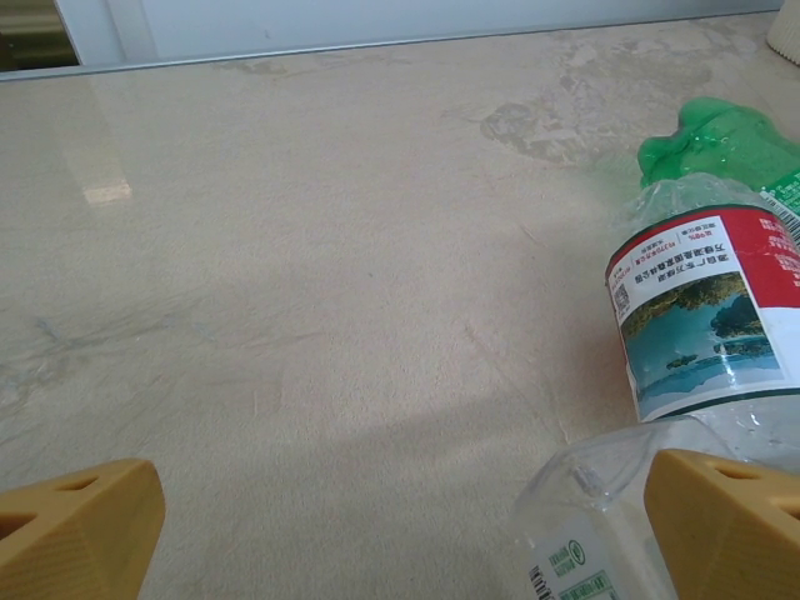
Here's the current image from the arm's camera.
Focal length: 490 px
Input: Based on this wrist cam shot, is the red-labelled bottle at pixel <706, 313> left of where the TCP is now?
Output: No.
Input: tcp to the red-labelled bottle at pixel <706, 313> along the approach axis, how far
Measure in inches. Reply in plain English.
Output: The axial distance from the jaws to the red-labelled bottle at pixel <706, 313> is 2.3 in.
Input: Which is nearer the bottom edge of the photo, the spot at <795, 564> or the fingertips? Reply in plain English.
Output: The spot at <795, 564> is nearer the bottom of the photo than the fingertips.
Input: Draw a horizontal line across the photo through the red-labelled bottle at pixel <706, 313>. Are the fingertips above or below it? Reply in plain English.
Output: In the photo, the fingertips are below the red-labelled bottle at pixel <706, 313>.
